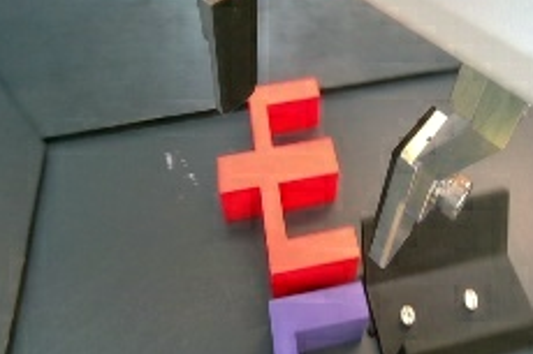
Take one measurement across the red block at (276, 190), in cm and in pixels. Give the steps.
True span ≈ 9.6 cm
Opposite edges: (224, 203), (337, 176)
Apparent span = √((337 - 224)² + (203 - 176)²) = 116 px
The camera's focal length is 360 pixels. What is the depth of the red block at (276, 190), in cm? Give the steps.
Depth = focal length × true span / apparent span = 360 × 9.6 / 116 = 29.8 cm
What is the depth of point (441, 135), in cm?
10.3
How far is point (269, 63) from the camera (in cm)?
37.1
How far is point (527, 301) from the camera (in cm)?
27.3
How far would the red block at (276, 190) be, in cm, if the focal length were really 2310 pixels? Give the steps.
Depth = focal length × true span / apparent span = 2310 × 9.6 / 116 = 191.2 cm
